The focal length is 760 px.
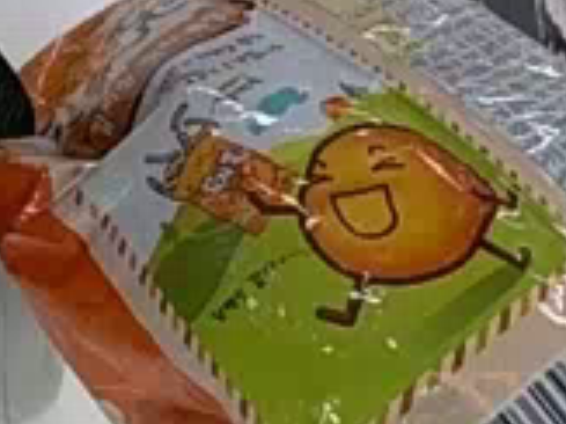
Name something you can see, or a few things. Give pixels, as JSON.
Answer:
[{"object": "snack bag", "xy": [564, 255]}]

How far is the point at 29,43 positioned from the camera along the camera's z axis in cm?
33.3

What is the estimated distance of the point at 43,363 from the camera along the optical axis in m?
0.32

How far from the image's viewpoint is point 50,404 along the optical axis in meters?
0.32

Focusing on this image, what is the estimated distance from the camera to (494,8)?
7.221ft
